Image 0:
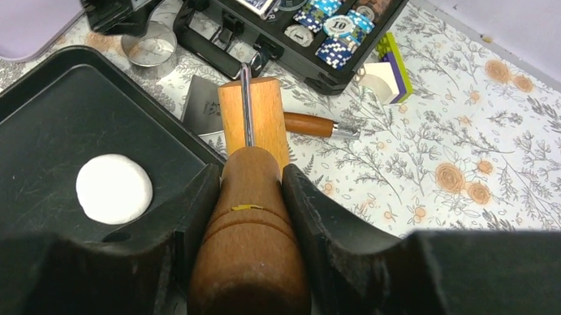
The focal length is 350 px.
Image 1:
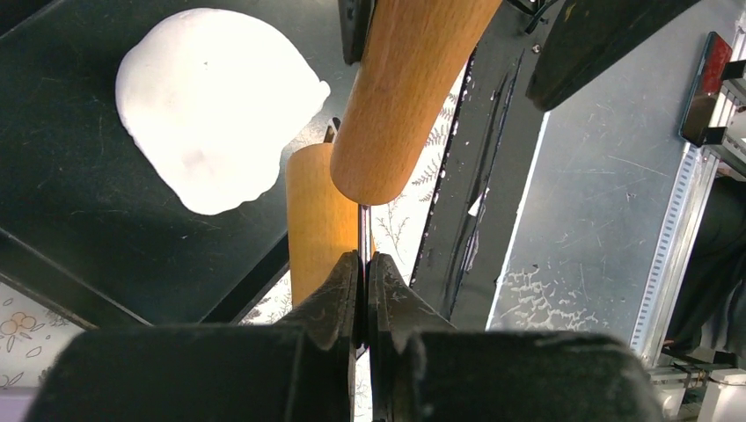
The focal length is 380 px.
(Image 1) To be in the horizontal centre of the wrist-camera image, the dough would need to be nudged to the right.
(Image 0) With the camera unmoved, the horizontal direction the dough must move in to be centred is right.
